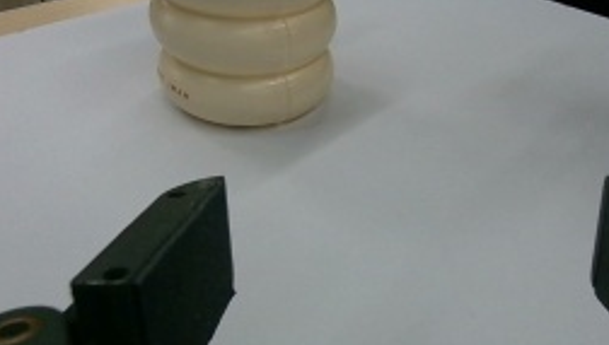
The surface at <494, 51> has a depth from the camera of 40.6 cm.
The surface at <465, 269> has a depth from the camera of 22.8 cm.
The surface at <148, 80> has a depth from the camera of 34.8 cm.
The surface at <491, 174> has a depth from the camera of 28.1 cm.
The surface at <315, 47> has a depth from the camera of 28.9 cm.
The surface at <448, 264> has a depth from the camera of 23.0 cm.
